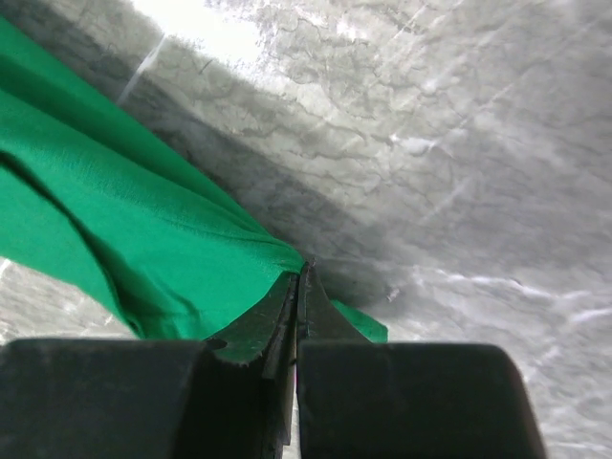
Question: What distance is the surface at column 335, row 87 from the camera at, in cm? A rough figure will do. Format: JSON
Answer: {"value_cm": 14}

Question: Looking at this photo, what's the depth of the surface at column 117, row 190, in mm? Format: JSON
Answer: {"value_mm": 162}

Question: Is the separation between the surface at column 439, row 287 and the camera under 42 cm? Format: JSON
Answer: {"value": true}

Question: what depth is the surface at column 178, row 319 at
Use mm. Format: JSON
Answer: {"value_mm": 226}

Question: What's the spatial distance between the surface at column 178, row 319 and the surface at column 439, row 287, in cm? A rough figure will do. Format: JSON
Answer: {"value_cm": 15}

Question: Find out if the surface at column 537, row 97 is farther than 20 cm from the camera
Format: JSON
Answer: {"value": false}

